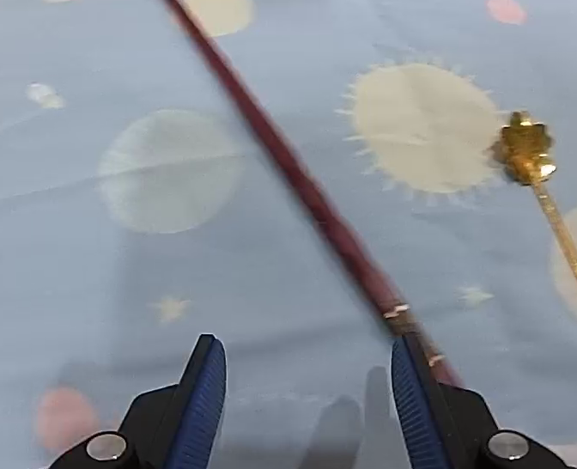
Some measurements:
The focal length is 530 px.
Prompt: From the camera, how far is the point at column 288, row 246 (cm)? Roughly is fine. Say it as you would aloud.
Response: sixteen centimetres

Prompt: Estimate the distance between the camera and the point at column 268, row 326. [cm] Roughly is fine. Say it as you would aloud.
Response: fifteen centimetres

Prompt: How much farther away does the point at column 537, row 37 sit than the point at column 211, row 359 (cm)? Roughly is fine. Say it as you would aloud.
Response: eleven centimetres

Prompt: For the point at column 31, row 103 and the point at column 516, row 355, whose distance to the camera is larger?
Response: the point at column 31, row 103

Prompt: How far back from the lens is the point at column 276, row 138 (cm)? Roughly is fine. Say it as you would aloud.
Response: eighteen centimetres

